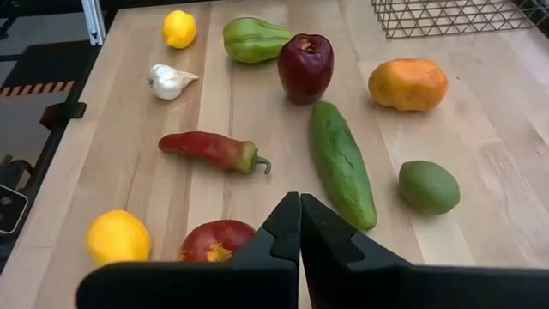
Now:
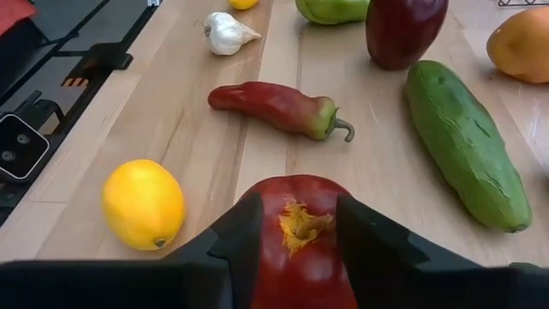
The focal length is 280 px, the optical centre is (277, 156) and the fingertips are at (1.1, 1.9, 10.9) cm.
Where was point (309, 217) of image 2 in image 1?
[225, 250]
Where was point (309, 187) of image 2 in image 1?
[225, 231]
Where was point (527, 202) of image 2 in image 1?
[374, 211]
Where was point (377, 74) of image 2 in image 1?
[291, 108]
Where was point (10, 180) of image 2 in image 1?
[2, 235]
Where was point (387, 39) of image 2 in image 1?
[293, 85]
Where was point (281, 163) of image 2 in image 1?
[220, 195]
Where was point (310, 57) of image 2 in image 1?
[240, 94]
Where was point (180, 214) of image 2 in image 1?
[147, 248]
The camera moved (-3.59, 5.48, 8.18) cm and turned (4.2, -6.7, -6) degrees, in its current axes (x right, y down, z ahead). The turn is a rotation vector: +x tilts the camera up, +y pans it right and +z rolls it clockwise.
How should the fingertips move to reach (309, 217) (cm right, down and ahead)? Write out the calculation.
Same point in image 1: (225, 250)
Lens distortion: small
With the camera's turn undone = (225, 250) rotated by (-4.2, 6.7, 6) degrees = (247, 267)
Shift in x = 247 - 309 = -62 px
Pixels from centre = 247 - 277 = -30 px
Depth = (focal length · move right - pixels from centre · move ahead) / shift = (280 · (-3.59) - (-30) · 8.18) / (-62) = (-1005.2 - (-245.4)) / (-62) = -759.8 / (-62) = 12.3 cm
Right of the camera = (x - centre x) · depth / focal length = (309 - 277) · 12.3 / 280 = 1.4 cm
Down from the camera = (y - centre y) · depth / focal length = (217 - 156) · 12.3 / 280 = 2.7 cm
From the fingertips = (right, down, depth) - fingertips = (1.4, 2.7, 12.3) - (1.1, 1.9, 10.9) = (0.3, 0.8, 1.4) cm
If I closed now, would that point be between the fingertips? maybe
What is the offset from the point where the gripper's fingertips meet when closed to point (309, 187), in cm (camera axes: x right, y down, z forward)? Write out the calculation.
Same point in image 1: (225, 231)
Lens distortion: small
With the camera's turn undone = (225, 231) rotated by (-4.2, 6.7, 6) degrees = (249, 248)
Shift in y = 248 - 187 = 61 px
Pixels from centre = 248 - 156 = 92 px
Depth = (focal length · move down - pixels from centre · move ahead) / shift = (280 · 5.48 - 92 · 8.18) / 61 = (1534.4 - 752.56) / 61 = 781.84 / 61 = 12.8 cm
Right of the camera = (x - centre x) · depth / focal length = (309 - 277) · 12.8 / 280 = 1.5 cm
Down from the camera = (y - centre y) · depth / focal length = (187 - 156) · 12.8 / 280 = 1.4 cm
From the fingertips = (right, down, depth) - fingertips = (1.5, 1.4, 12.8) - (1.1, 1.9, 10.9) = (0.4, -0.5, 1.9) cm
If I closed now, would that point be between the fingertips? no
